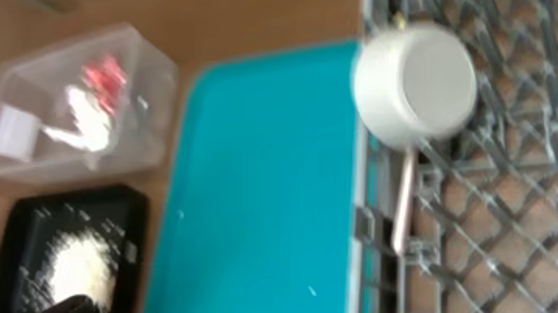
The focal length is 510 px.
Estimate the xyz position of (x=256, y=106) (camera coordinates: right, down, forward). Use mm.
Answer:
(-28, -66, 671)

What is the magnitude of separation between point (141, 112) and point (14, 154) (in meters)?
0.307

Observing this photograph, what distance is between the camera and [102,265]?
2.417ft

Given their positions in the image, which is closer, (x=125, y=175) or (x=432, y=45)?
(x=432, y=45)

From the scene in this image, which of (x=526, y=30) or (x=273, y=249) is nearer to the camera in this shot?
(x=526, y=30)

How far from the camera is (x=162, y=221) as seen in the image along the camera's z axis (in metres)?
0.690

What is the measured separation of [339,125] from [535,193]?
23.3cm

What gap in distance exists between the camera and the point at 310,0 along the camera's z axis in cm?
68.4

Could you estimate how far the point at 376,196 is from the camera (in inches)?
17.83

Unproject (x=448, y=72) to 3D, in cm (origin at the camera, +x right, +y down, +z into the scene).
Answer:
(14.9, -7.4, 42.9)

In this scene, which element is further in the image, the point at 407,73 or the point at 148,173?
the point at 148,173

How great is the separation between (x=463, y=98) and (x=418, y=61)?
57 millimetres

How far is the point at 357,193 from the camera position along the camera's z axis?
1.428ft

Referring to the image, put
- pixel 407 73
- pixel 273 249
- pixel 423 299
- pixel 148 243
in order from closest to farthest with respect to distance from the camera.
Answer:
pixel 407 73 < pixel 423 299 < pixel 273 249 < pixel 148 243

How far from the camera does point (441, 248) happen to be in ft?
1.529

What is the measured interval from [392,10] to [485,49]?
13.8cm

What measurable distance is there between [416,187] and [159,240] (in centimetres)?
35.4

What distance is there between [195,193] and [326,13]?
11.56 inches

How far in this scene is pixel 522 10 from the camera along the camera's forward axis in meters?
0.492

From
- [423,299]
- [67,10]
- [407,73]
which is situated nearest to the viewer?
[407,73]

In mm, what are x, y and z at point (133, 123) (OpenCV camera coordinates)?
(-186, -43, 682)

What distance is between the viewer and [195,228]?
26.09 inches

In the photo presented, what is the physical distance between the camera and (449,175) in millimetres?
485
